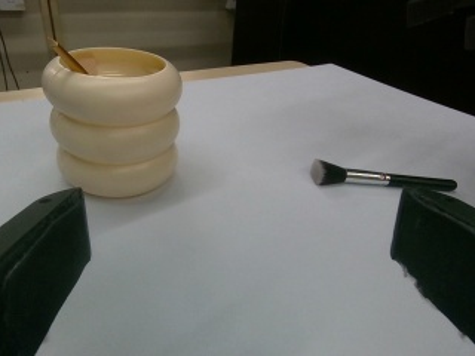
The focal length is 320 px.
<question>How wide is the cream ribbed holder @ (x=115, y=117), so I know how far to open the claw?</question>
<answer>0.095 m</answer>
